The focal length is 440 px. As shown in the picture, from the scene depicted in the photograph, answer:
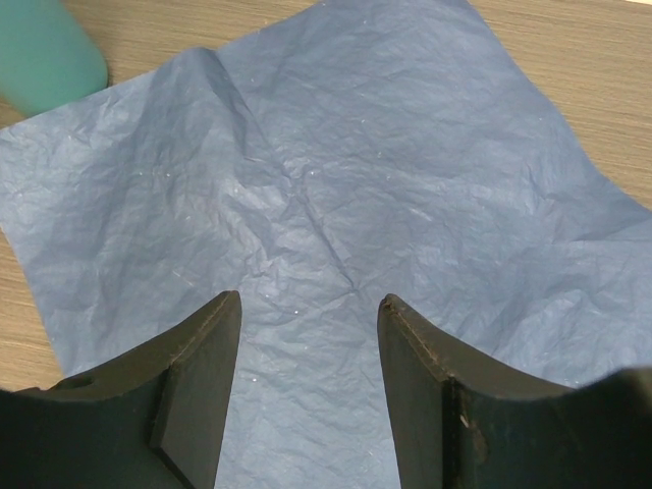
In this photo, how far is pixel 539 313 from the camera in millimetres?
391

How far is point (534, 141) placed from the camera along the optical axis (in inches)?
17.52

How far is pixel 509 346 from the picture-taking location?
1.269ft

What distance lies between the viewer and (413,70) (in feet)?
1.513

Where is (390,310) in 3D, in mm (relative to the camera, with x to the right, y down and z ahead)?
(18, 19, 126)

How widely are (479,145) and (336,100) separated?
0.150 m

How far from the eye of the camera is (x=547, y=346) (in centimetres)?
38.2

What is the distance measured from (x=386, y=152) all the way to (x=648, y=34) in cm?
32.8

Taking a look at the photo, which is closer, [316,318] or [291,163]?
[316,318]

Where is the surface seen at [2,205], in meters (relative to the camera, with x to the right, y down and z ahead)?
(-0.302, -0.037, 0.399)

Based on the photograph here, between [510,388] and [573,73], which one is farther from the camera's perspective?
[573,73]

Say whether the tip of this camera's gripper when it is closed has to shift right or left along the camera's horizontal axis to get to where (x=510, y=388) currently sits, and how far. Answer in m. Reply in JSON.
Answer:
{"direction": "right", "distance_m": 0.036}

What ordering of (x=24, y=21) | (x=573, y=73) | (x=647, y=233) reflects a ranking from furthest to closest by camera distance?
(x=573, y=73)
(x=647, y=233)
(x=24, y=21)

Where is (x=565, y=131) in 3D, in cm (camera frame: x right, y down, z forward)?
(24.1, -11.3, 44.8)

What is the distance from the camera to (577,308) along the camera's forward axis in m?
0.387

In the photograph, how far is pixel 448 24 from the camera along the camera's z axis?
47.3cm

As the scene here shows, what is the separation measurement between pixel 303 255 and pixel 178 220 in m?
0.122

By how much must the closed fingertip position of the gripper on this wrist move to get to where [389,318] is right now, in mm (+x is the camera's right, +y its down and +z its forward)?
(25, 1, -24)

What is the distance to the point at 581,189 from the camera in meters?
0.431

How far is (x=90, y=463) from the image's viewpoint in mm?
56

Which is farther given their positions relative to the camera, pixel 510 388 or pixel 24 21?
pixel 24 21

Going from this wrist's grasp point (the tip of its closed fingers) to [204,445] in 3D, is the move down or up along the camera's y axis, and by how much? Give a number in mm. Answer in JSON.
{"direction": "down", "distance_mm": 27}

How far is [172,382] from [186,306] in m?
0.332

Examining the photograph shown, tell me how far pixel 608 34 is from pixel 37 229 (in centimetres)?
62.5

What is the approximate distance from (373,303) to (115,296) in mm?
235

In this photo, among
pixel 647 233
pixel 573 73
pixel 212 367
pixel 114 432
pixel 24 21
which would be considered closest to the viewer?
pixel 114 432

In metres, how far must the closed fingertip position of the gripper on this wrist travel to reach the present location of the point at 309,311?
0.254
